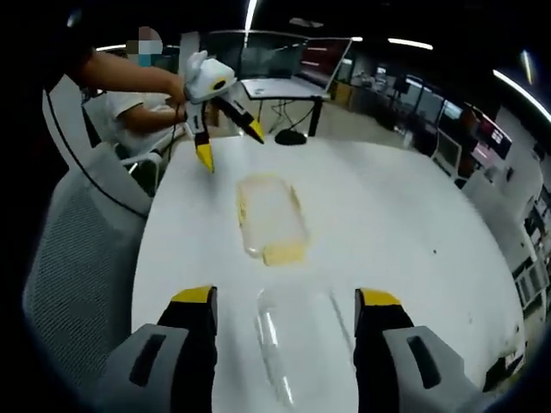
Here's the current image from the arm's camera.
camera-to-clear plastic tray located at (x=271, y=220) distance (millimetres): 312
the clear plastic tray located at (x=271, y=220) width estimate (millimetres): 109
